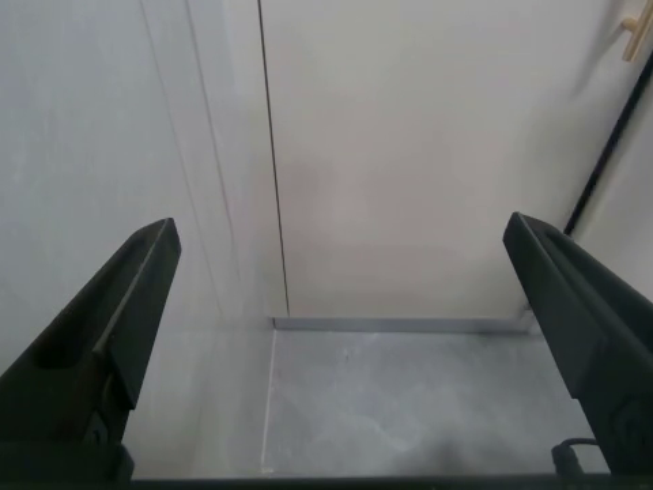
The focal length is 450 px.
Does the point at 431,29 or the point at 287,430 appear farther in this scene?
the point at 287,430

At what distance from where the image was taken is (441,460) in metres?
0.705

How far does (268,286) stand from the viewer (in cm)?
70.2

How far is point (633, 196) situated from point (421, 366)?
42.9 cm

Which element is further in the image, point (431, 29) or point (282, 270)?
point (282, 270)

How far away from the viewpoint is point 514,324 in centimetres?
85.0

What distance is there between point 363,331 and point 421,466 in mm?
250

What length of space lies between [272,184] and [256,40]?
0.175 m

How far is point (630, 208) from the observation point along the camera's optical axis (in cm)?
61.8

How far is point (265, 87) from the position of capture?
478 mm

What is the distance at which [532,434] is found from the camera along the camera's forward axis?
74.0 centimetres

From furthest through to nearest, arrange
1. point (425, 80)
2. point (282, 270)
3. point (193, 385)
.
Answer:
1. point (282, 270)
2. point (425, 80)
3. point (193, 385)

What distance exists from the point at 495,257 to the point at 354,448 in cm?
37.5

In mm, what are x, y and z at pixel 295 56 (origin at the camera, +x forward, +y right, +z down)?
(446, -31, -189)

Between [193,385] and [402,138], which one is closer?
[193,385]

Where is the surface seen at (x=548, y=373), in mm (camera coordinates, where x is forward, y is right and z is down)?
(819, 407, 236)

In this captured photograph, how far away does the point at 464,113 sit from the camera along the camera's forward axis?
1.631ft

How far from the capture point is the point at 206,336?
0.377 metres

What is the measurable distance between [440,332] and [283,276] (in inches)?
13.96

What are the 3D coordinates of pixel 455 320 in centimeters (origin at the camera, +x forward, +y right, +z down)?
(83.1, 23.8, 14.1)

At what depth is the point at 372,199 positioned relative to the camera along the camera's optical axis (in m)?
0.581

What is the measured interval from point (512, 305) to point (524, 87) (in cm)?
39.0

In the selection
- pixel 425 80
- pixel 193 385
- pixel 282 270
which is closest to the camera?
pixel 193 385
